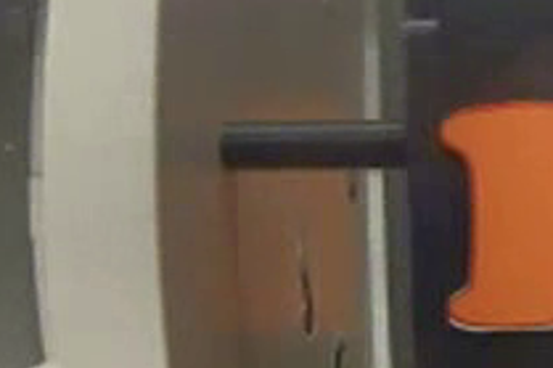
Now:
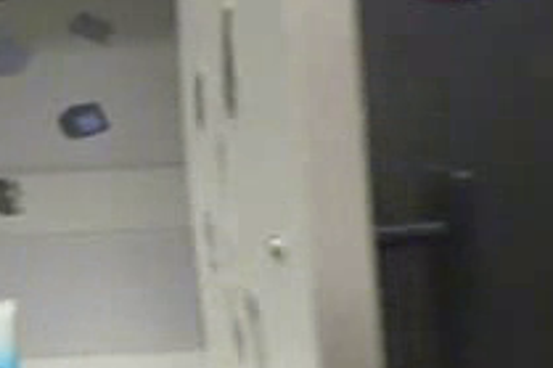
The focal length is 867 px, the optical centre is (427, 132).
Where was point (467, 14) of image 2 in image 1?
out of view
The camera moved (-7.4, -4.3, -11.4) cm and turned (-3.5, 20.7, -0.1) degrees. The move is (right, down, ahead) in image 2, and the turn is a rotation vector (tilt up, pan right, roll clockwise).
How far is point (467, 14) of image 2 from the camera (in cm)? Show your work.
Same point in image 1: out of view, so can't triangulate
Estimated depth: about 111.5 cm
